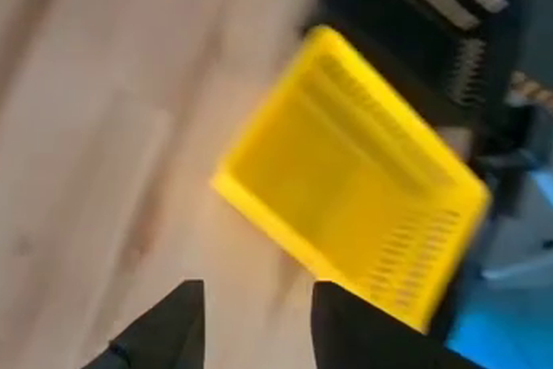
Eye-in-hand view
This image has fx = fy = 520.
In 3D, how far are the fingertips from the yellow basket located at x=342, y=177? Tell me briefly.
The fingertips are 26.9 cm from the yellow basket.

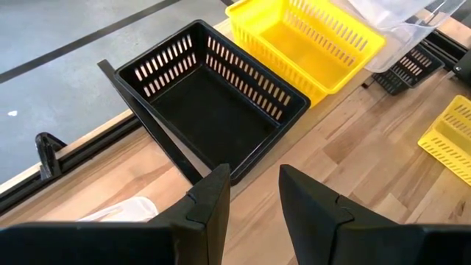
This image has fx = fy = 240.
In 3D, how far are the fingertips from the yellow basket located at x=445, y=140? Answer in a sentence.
The fingertips are 44.9 cm from the yellow basket located at x=445, y=140.

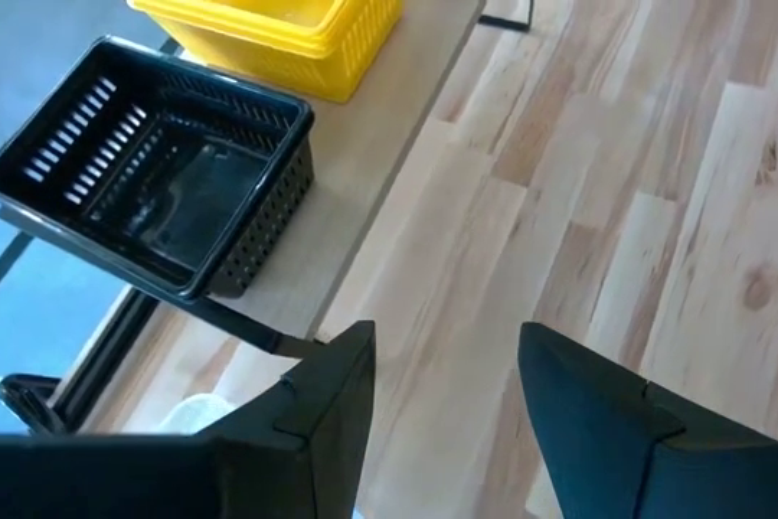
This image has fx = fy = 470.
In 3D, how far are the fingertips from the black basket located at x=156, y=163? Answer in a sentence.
The fingertips are 29.1 cm from the black basket located at x=156, y=163.

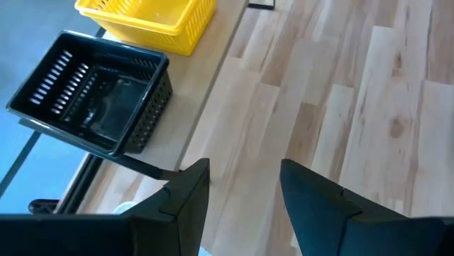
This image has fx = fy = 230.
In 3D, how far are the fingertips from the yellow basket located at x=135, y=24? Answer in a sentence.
The fingertips are 25.0 cm from the yellow basket located at x=135, y=24.

